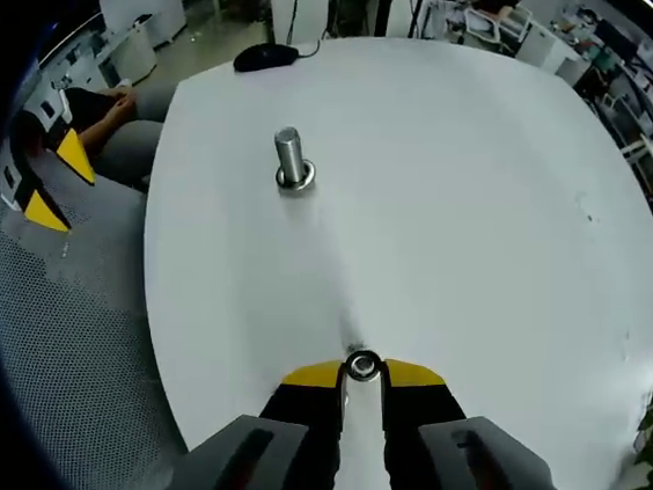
camera-to-spot at column 263, row 191 distance: 9.0in
camera-to-spot at column 481, row 195 distance: 8.7in
camera-to-spot at column 323, row 64 distance: 12.5in
camera-to-spot at column 313, row 64 distance: 12.5in
camera-to-spot at column 217, row 400 distance: 6.5in
camera-to-spot at column 162, row 205 distance: 9.2in
the spot at column 366, row 300 z distance from camera: 7.5in
